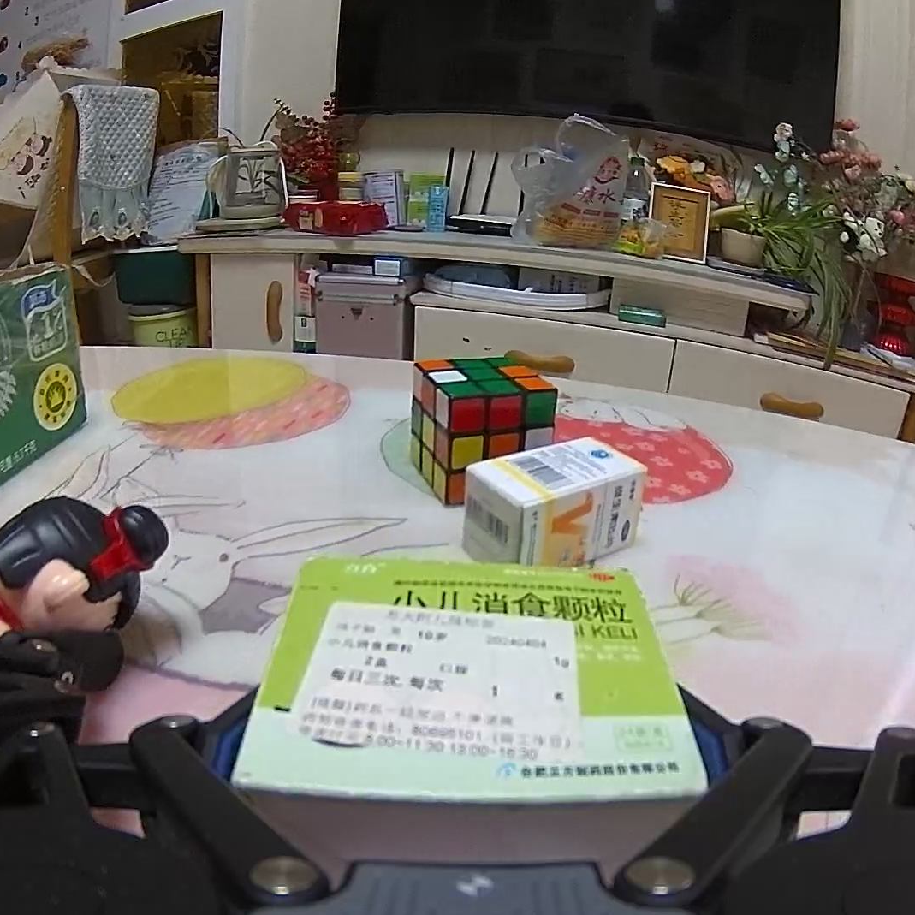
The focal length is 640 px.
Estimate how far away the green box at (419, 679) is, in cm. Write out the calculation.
True size ≈ 7.2 cm
Opposite edges: (264, 672), (677, 693)
Size in pixels = √((677 − 264)² + (693 − 672)²) = 414 px
Distance = focal length × true size / size in pixels = 640 × 7.2 / 414 = 11.1 cm
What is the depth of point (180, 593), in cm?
20.7
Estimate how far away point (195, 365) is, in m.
0.418
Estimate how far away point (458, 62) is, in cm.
111.3
